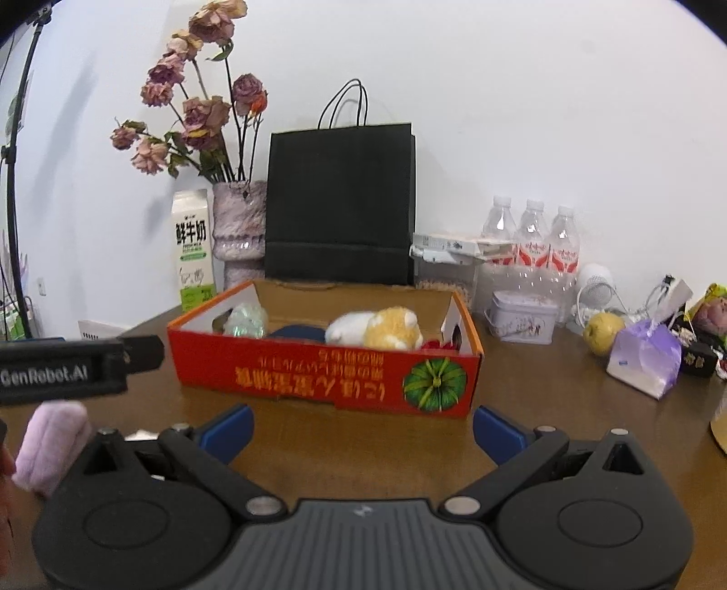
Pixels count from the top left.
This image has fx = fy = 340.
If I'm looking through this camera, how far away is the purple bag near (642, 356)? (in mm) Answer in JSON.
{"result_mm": 337}
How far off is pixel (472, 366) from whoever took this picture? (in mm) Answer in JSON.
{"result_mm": 289}
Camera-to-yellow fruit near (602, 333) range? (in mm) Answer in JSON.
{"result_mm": 415}
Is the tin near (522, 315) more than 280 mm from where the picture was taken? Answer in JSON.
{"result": true}
